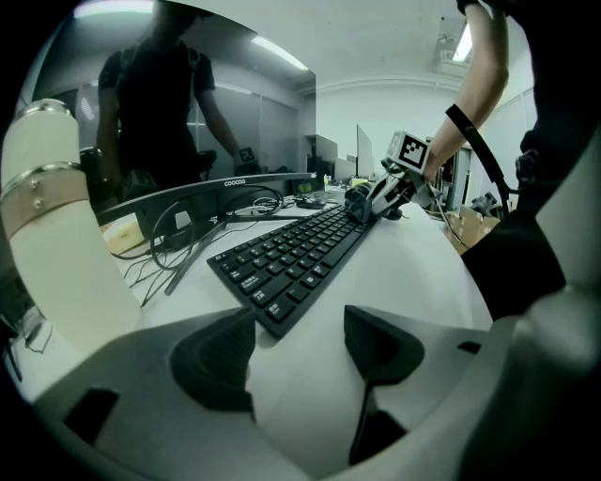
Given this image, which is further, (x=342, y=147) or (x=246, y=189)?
(x=342, y=147)

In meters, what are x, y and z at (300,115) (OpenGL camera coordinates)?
(-0.003, 0.369, -0.340)

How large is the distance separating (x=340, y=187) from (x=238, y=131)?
903 mm

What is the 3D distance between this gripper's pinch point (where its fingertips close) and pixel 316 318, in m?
0.02

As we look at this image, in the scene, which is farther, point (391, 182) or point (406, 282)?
point (391, 182)

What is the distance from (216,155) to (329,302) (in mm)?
275

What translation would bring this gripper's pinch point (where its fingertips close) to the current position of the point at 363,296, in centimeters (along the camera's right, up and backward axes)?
(5.6, -0.5, -2.3)

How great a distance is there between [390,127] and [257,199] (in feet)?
10.76

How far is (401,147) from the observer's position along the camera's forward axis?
0.20 metres

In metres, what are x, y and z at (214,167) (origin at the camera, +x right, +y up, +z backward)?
(-0.146, 0.122, -0.202)

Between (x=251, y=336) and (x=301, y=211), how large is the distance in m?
0.39

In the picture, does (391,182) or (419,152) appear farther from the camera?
(391,182)

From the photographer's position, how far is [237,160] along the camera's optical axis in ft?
0.76

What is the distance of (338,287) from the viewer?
0.15 meters

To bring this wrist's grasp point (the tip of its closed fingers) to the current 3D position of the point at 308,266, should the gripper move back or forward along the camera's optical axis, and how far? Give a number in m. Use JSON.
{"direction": "forward", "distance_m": 0.042}

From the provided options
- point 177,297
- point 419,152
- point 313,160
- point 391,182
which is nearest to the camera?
point 177,297

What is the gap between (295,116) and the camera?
32.7cm

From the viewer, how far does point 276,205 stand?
0.45 metres

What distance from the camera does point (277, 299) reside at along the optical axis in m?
0.11

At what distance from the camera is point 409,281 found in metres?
0.15

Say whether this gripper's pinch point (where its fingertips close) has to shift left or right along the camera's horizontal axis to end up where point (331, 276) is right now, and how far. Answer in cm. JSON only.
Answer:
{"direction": "right", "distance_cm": 2.4}

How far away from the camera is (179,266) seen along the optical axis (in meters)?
0.17

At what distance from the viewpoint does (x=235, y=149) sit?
0.22m

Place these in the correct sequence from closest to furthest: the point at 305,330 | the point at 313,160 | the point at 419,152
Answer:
the point at 305,330, the point at 419,152, the point at 313,160

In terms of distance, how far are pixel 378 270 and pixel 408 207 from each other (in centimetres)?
52.4

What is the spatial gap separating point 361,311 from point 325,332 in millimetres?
50

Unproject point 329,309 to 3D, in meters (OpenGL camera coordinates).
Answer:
(0.026, -0.064, -0.121)
